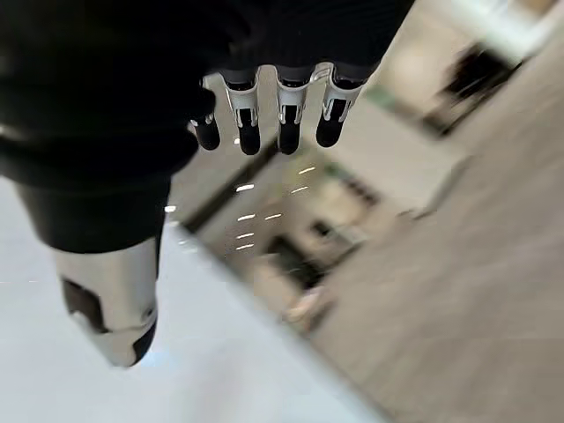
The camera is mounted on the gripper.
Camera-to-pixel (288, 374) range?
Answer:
47.4 cm
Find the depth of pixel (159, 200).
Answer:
6.1 cm
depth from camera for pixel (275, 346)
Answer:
49.8 cm
